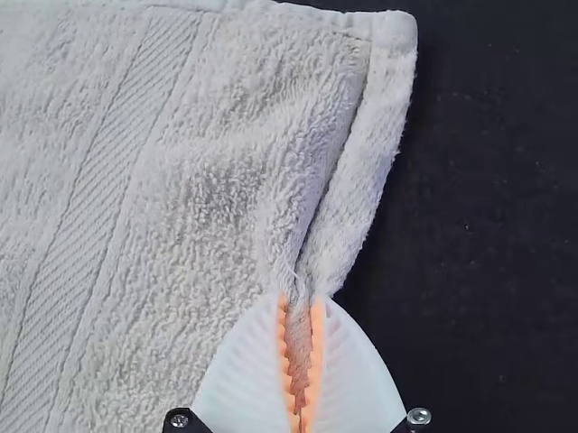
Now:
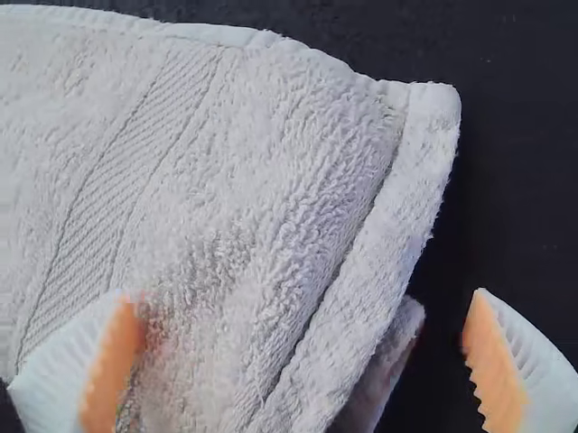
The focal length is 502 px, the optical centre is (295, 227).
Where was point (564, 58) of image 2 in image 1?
out of view
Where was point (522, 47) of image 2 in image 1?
out of view
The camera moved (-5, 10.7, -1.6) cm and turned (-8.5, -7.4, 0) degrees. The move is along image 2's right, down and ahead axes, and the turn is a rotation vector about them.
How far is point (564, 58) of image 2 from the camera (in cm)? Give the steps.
Match in image 1: out of view, so can't triangulate
Depth ≈ 12.3 cm
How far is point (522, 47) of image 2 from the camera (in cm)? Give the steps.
Match in image 1: out of view, so can't triangulate
Depth ≈ 12.6 cm
